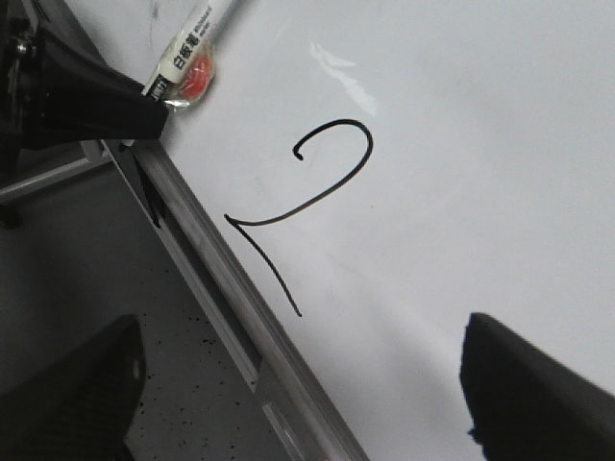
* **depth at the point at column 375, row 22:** 0.238 m
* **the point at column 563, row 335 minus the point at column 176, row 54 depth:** -0.082 m
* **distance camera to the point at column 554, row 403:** 0.078 m
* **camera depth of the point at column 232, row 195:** 0.281 m
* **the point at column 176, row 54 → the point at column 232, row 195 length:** 0.087 m
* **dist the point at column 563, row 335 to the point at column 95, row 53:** 0.347 m
